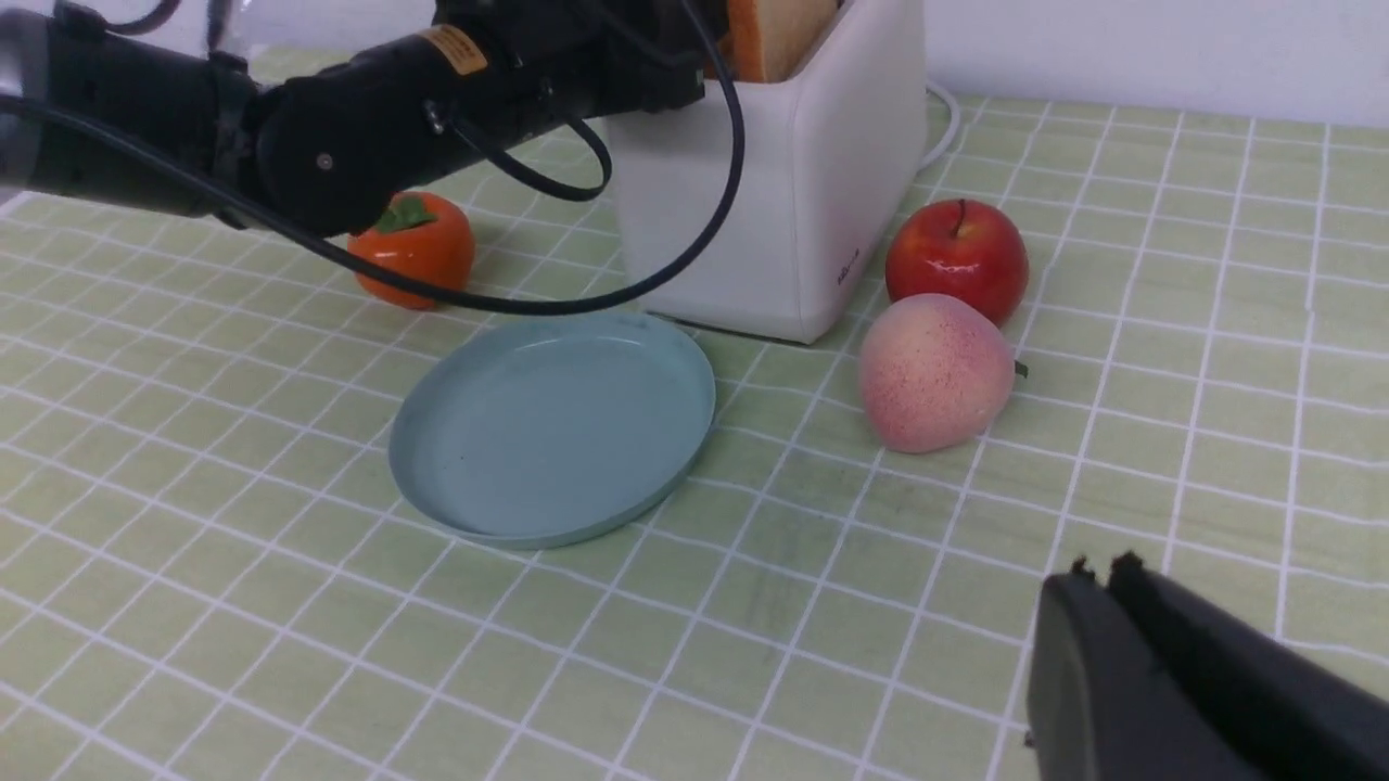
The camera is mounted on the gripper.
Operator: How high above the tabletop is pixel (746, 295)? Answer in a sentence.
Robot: Its height is 0.056 m.
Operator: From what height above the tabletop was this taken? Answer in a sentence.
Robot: The camera is at 0.394 m.
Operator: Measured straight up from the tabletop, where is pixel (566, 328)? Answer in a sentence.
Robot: It's 0.017 m up.
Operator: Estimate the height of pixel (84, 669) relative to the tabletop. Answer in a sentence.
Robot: It's 0.000 m up.
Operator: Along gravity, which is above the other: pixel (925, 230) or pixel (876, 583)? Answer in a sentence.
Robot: It's pixel (925, 230).
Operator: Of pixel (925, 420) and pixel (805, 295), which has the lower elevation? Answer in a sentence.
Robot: Pixel (925, 420) is lower.
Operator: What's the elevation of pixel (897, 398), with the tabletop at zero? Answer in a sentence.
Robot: Its height is 0.046 m.
